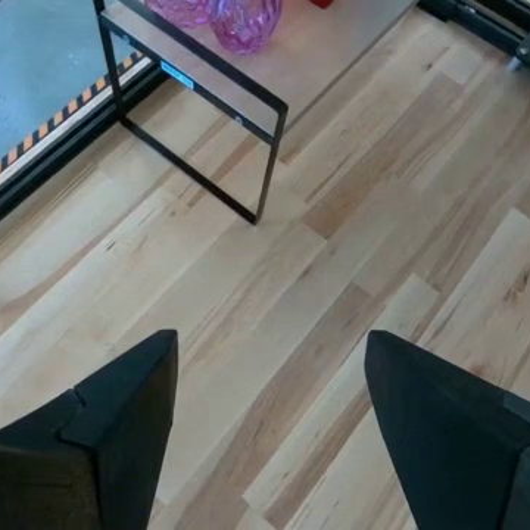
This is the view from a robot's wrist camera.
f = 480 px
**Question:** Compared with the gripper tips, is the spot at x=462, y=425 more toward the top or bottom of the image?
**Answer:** bottom

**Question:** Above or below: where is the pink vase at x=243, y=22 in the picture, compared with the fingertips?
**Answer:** above

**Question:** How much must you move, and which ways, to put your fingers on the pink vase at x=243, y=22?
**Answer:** 0.5 centimeters to the left, then 11.1 centimeters up, then 32.6 centimeters forward

